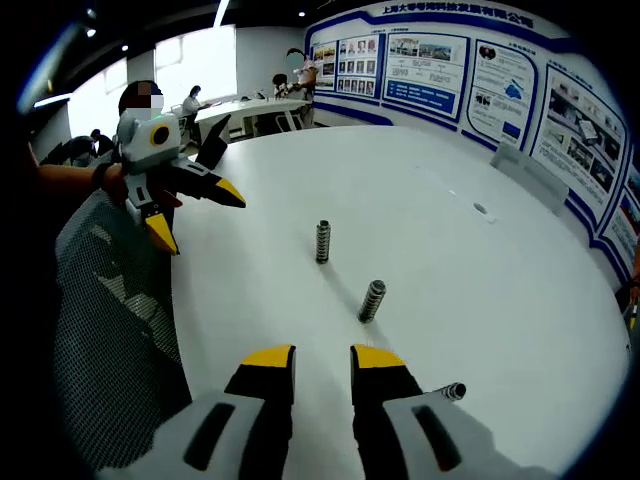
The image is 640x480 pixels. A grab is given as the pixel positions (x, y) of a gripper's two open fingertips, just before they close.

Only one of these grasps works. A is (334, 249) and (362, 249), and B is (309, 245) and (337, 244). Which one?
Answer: B

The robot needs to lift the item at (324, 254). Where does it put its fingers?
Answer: [[308, 236], [339, 251]]

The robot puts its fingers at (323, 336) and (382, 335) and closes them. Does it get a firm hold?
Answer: No

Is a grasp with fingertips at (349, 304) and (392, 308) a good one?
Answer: Yes

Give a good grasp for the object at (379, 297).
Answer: [[357, 288], [386, 320]]

